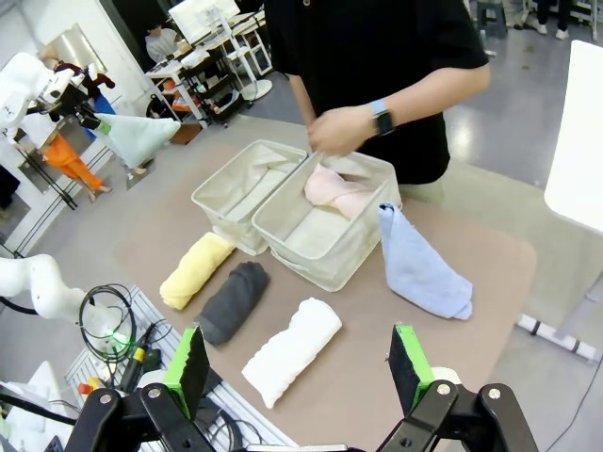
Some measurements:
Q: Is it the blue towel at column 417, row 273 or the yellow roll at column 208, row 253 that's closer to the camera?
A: the blue towel
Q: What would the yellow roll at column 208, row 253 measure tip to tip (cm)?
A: 22.0 centimeters
